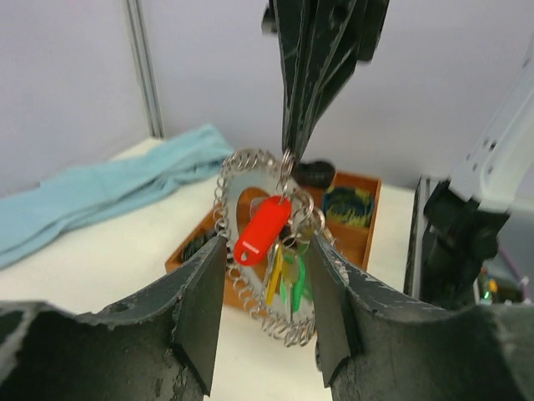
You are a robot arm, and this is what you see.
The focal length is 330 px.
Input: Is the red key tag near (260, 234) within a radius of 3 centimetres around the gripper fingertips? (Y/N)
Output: N
